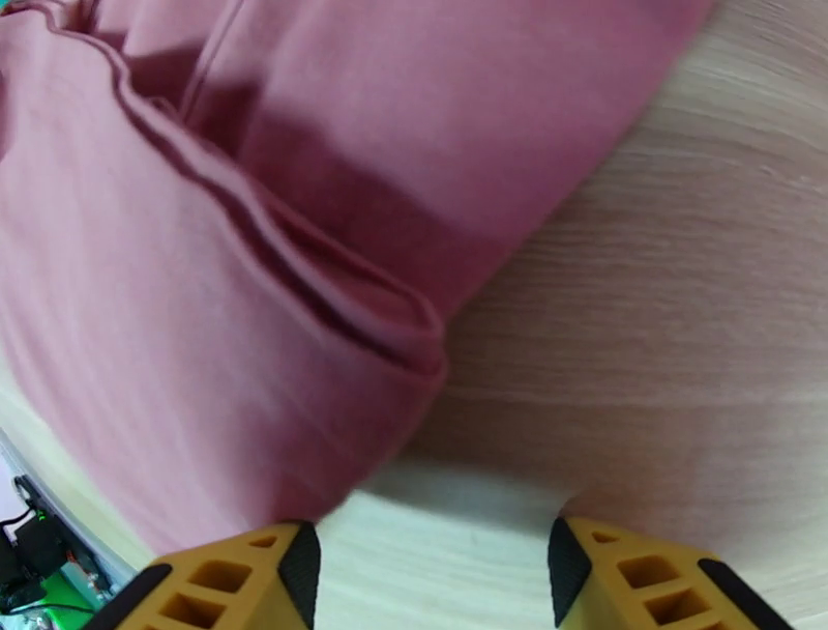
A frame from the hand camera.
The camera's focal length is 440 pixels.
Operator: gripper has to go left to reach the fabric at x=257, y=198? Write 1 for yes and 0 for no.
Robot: 1
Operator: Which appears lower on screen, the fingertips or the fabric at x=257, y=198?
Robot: the fingertips
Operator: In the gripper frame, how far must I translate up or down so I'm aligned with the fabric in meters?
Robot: up by 0.071
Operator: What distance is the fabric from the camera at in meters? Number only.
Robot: 0.078
